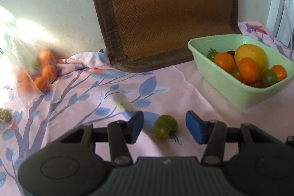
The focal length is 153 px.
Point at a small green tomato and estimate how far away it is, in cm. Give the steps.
Position in the image: (166, 126)
Opposite edges: (154, 124), (177, 129)
Span in the image = sqrt((177 - 154)^2 + (129 - 124)^2) = 24 px
True span ≈ 2.6 cm
Distance from the camera = focal length * true span / span in the image = 153 * 2.6 / 24 = 16.6 cm
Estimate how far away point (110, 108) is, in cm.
20.0
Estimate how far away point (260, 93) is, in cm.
16.2
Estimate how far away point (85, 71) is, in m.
0.294
